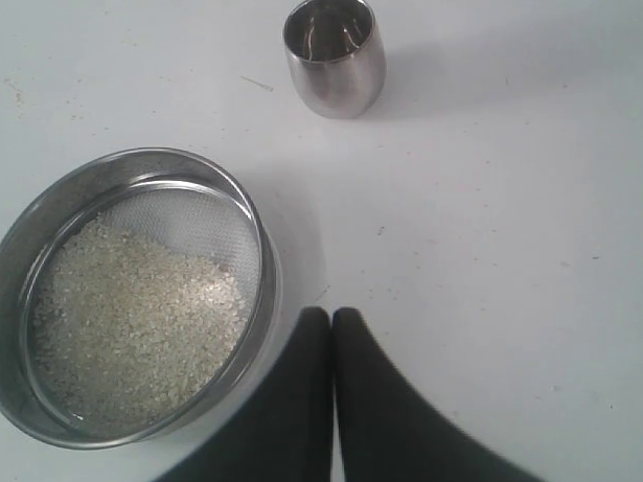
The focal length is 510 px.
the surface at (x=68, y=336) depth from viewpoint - 38 centimeters
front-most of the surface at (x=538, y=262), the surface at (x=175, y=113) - the surface at (x=538, y=262)
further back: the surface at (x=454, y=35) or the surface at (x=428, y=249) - the surface at (x=454, y=35)
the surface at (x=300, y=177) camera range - 41 centimeters
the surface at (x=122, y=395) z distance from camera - 36 centimeters
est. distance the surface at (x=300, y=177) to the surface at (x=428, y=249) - 12 centimeters
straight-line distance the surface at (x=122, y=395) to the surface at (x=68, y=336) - 7 centimeters
